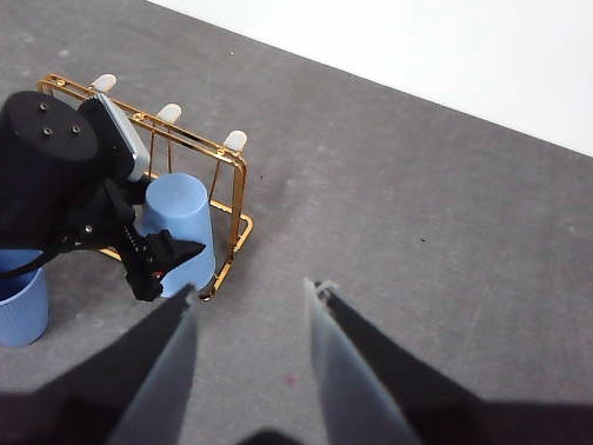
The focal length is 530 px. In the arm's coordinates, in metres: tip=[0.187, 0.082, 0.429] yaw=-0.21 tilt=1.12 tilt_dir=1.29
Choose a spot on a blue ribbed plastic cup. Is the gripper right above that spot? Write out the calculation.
Blue ribbed plastic cup: at (8, 310)
Where the gripper would land: below the image
Offset right in the image: about -0.167 m
Offset up in the image: about 0.172 m
Image right, in the arm's axes = (cos(yaw), sin(yaw)) = (cos(-0.21), sin(-0.21)) = (0.978, -0.208)
Image up, in the arm's axes = (-sin(yaw), cos(yaw)) = (0.208, 0.978)
Move = offset right * image right + offset up * image up = -0.167 * (0.978, -0.208) + 0.172 * (0.208, 0.978) = (-0.128, 0.203) m
Goal = tip + move = (0.187, 0.082) + (-0.128, 0.203) = (0.059, 0.285) m
Length of the move = sqrt((-0.128)^2 + 0.203^2) = 0.240 m
Lined up (within 0.02 m)? 0.240 >= 0.02, so no
